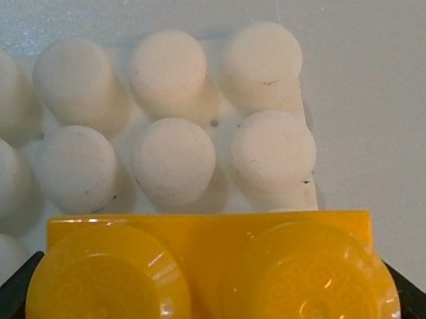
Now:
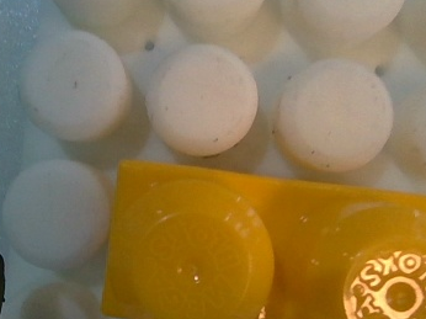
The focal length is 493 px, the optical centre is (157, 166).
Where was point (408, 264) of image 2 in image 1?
moved
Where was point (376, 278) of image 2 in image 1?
moved
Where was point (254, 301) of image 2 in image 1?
moved
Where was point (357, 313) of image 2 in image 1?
moved
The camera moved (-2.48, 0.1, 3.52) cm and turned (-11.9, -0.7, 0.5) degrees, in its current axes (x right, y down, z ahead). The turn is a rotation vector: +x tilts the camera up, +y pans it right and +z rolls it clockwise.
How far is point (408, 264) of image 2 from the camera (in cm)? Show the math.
Same point in image 1: it moved, so can't triangulate
Estimated depth ≈ 6.8 cm
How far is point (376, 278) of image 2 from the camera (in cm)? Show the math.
Same point in image 1: it moved, so can't triangulate
Estimated depth ≈ 6.8 cm
